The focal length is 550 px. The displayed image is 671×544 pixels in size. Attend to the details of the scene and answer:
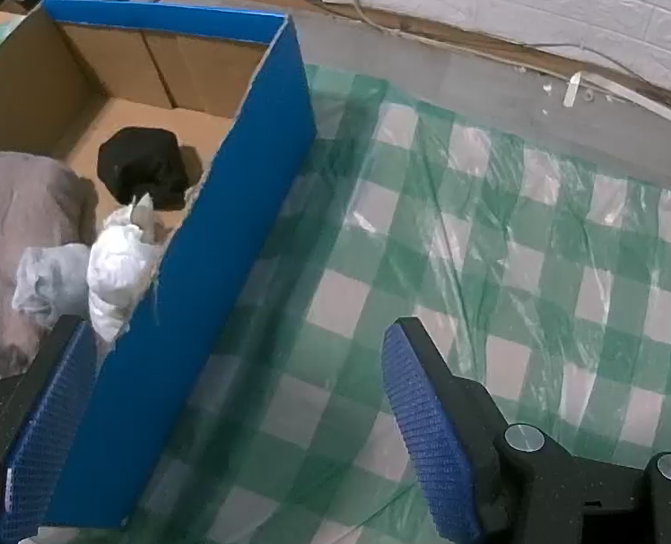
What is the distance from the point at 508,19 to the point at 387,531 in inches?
32.92

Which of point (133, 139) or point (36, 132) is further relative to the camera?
point (36, 132)

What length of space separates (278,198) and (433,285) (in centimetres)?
11.6

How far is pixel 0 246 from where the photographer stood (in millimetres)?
319

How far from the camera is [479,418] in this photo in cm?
9.2

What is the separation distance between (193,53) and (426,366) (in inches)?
12.92

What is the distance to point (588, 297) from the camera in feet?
1.123

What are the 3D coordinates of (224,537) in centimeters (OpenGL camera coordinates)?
(-5.5, -14.9, -27.8)

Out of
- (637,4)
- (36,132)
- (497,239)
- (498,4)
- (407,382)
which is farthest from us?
(498,4)

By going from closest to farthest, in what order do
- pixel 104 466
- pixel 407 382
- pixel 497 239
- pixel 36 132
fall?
1. pixel 407 382
2. pixel 104 466
3. pixel 497 239
4. pixel 36 132

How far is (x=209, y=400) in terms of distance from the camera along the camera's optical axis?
31.2 centimetres

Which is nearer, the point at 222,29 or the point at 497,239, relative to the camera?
the point at 222,29

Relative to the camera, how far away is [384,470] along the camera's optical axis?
0.995 feet

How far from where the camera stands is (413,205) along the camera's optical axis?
0.362 meters

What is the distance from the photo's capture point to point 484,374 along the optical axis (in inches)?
12.87

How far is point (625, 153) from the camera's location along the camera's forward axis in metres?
0.815

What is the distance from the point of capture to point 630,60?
799 millimetres

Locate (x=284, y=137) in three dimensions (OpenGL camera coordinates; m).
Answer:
(-0.032, 0.085, -0.344)

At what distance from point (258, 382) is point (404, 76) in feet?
2.414

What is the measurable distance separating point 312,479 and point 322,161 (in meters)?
0.212

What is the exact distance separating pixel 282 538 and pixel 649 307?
27.2cm

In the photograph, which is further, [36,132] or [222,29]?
[36,132]

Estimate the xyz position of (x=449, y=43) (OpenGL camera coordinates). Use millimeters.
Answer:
(218, 401, -925)
